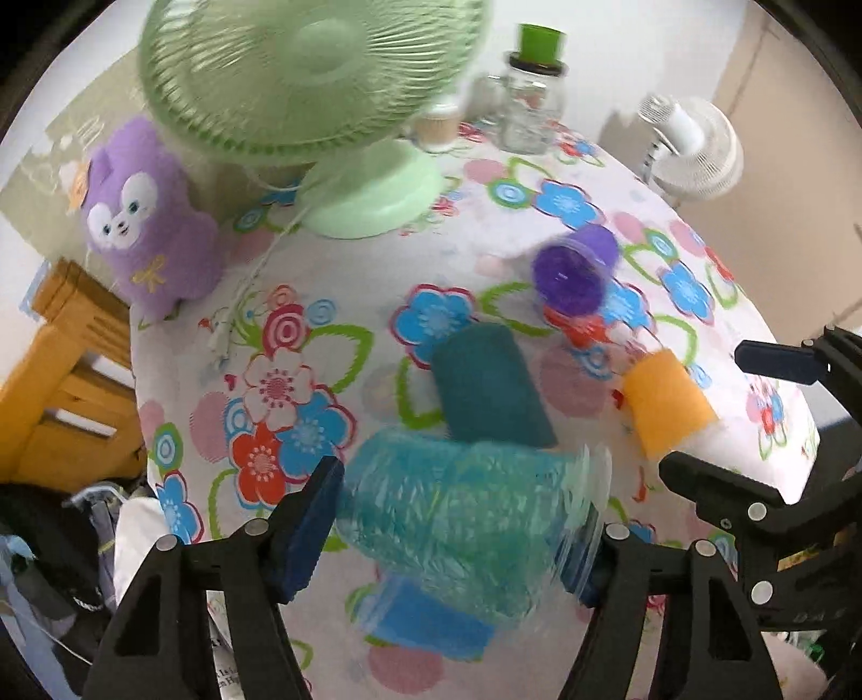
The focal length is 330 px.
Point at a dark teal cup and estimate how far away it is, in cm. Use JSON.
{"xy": [487, 388], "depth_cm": 20.3}
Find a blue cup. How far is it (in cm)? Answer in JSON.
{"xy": [431, 618], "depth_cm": 15.0}
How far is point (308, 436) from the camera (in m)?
0.247
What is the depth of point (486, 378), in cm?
20.6
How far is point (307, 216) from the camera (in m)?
0.312
